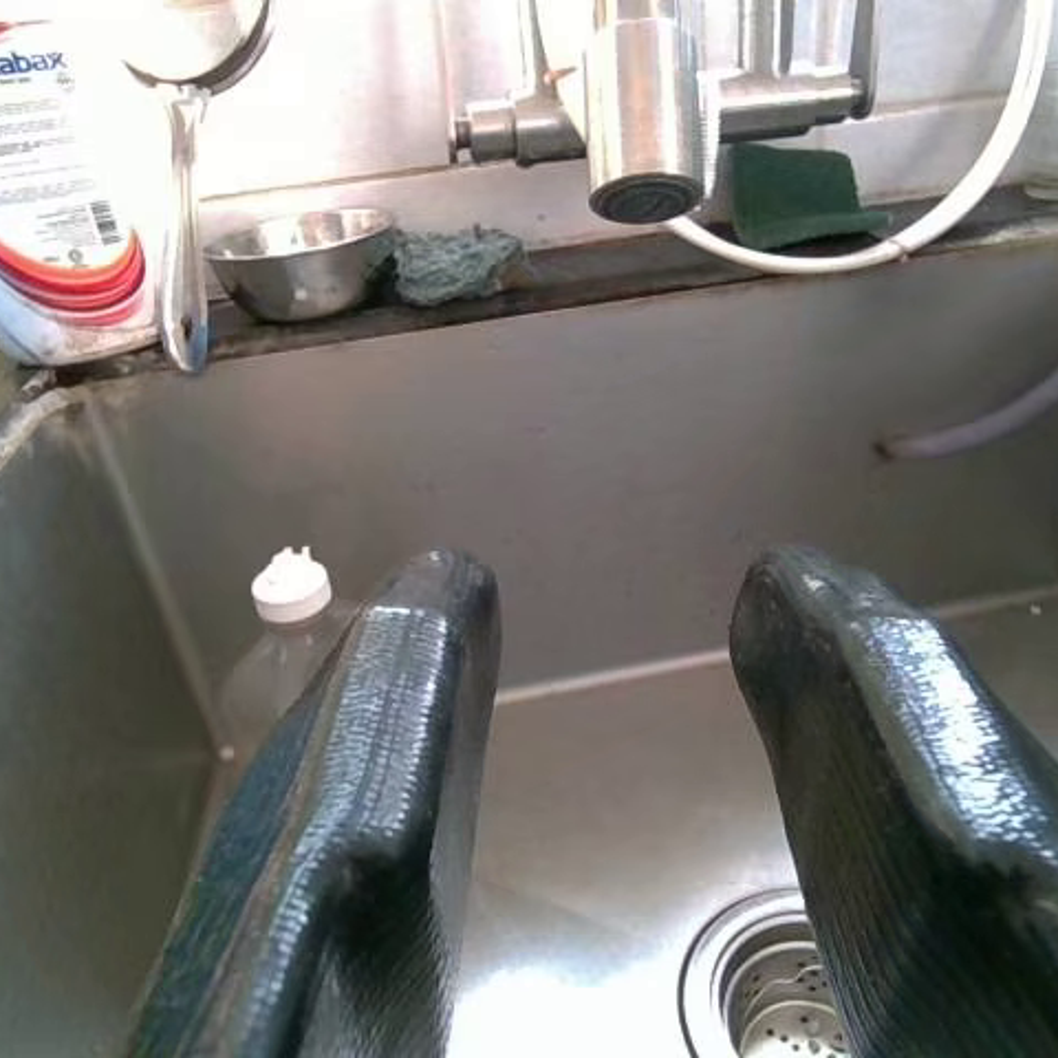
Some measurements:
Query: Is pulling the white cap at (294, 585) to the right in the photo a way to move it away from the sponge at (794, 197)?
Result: No
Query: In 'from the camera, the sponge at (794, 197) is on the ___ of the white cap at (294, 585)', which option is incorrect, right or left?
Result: Left
